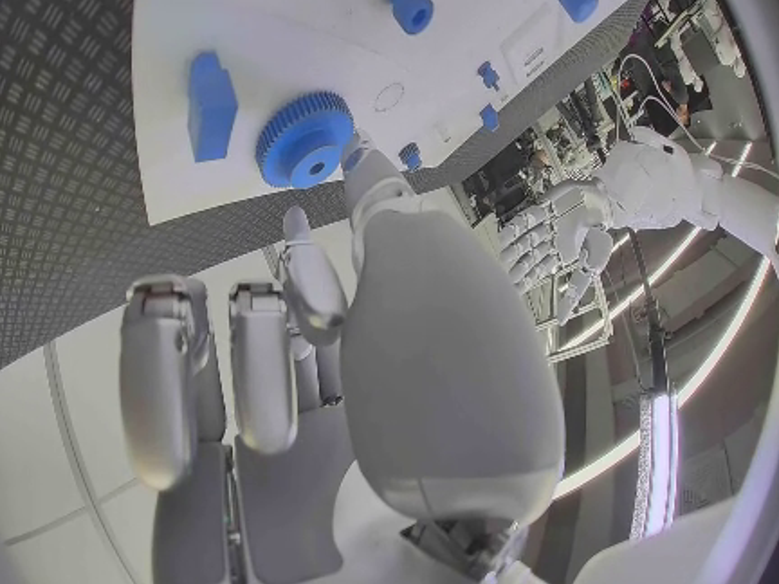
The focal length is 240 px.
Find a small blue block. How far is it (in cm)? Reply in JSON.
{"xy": [211, 103], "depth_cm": 6.0}
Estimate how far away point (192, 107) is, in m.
0.066
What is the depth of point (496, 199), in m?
1.716
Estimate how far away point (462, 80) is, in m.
0.174
